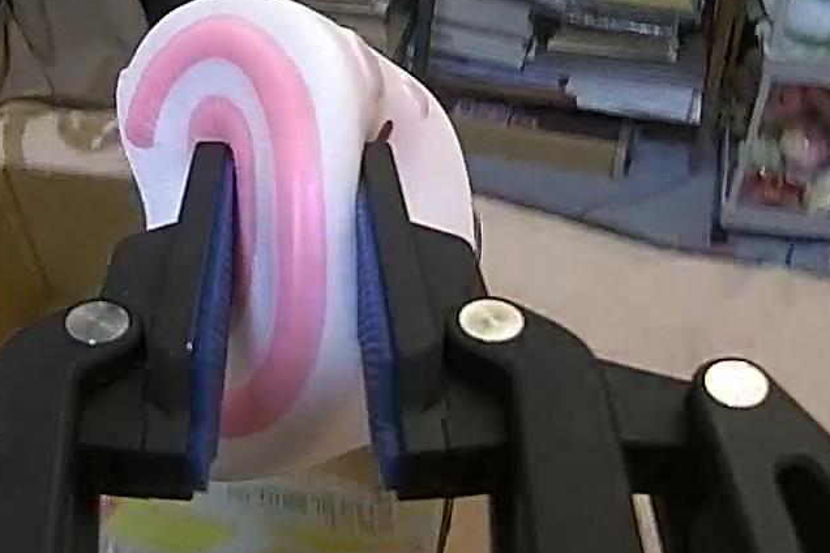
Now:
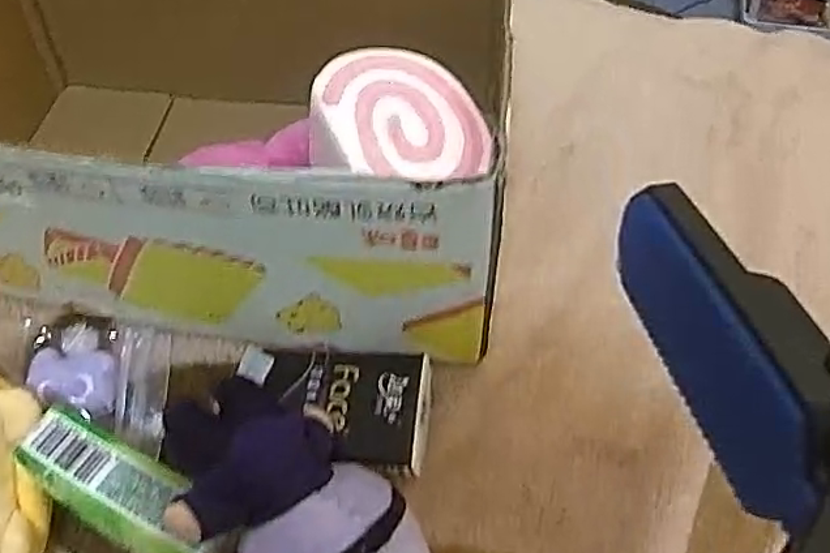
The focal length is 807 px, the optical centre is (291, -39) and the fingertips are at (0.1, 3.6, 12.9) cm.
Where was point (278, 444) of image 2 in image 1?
out of view
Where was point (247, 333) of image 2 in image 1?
out of view
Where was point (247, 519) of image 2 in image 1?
out of view
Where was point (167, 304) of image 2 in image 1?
[147, 536]
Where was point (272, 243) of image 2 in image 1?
[243, 515]
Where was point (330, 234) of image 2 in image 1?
[297, 517]
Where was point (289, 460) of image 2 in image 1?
out of view
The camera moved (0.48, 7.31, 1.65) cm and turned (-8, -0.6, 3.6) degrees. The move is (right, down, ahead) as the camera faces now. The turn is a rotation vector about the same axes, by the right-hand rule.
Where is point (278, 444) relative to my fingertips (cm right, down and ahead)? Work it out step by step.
Same point in image 1: out of view, so can't triangulate
Estimated depth ≈ 20.7 cm
Right of the camera ≈ -0.4 cm
Down from the camera ≈ 14.2 cm
Offset = (right, down, depth) − fingertips = (-0.4, 14.2, 20.7) − (0.1, 3.6, 12.9) = (-0.5, 10.6, 7.8) cm
Would closing now pinch that exact spot? no
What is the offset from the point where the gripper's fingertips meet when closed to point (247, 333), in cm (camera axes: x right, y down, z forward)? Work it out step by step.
Same point in image 1: out of view, so can't triangulate
Estimated depth ≈ 29.1 cm
Right of the camera ≈ -1.7 cm
Down from the camera ≈ 14.5 cm
Offset = (right, down, depth) − fingertips = (-1.7, 14.5, 29.1) − (0.1, 3.6, 12.9) = (-1.8, 10.9, 16.2) cm
Would closing now pinch that exact spot? no
